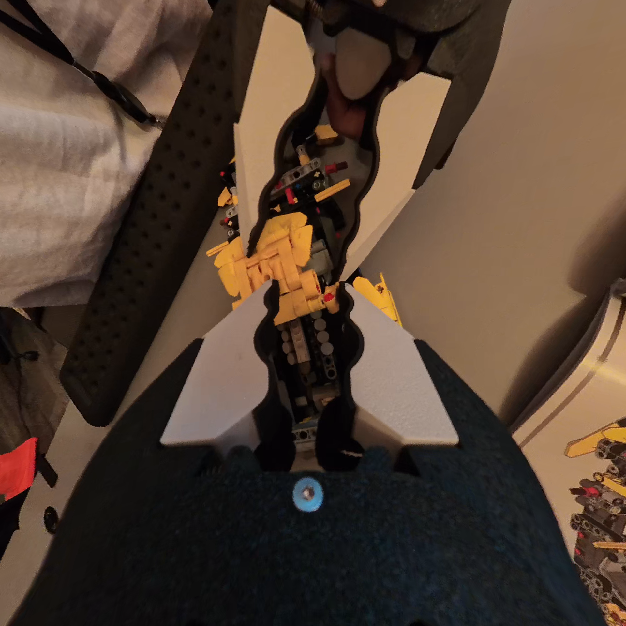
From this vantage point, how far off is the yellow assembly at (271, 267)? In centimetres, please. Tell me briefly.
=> Roughly 15.3 cm from the viewpoint.
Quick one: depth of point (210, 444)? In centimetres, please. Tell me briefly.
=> Roughly 6.2 cm from the viewpoint.
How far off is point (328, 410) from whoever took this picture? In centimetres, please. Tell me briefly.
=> Looks like 17.0 cm.
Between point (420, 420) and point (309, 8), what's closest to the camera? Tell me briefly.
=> That would be point (420, 420).
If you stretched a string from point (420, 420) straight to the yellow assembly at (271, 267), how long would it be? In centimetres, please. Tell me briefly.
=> That's roughly 11.4 cm.
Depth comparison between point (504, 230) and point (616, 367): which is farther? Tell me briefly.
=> Point (504, 230) is deeper.
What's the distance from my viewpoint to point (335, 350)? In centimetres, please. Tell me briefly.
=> I'd estimate 17.0 cm.
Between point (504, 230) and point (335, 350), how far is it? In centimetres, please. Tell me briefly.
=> Around 13.1 cm, point to point.
